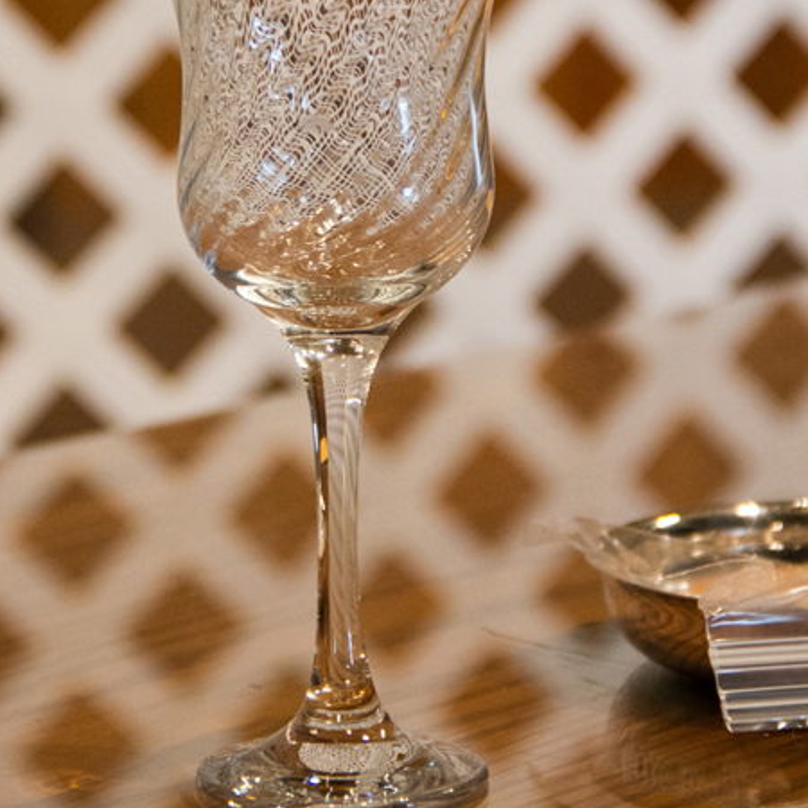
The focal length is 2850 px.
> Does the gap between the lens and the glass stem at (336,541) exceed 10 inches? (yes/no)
Yes
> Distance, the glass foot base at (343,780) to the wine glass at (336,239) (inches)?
4.3 inches
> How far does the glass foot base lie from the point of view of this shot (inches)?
22.5 inches
